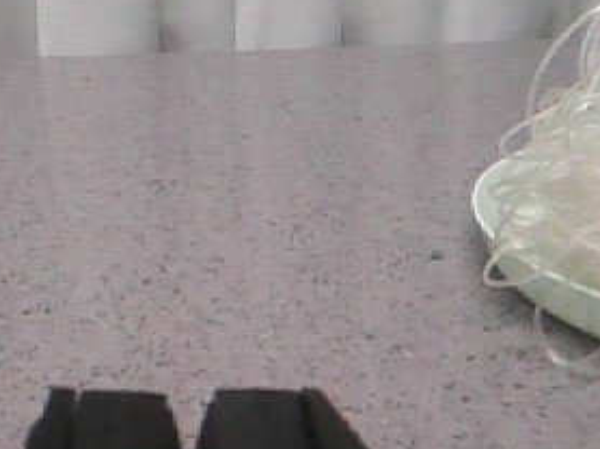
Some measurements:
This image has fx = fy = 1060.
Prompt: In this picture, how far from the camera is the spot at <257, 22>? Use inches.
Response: Around 27.5in.

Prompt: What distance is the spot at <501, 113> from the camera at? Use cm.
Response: 56.0cm or so.

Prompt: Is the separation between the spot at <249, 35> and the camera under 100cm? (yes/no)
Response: yes

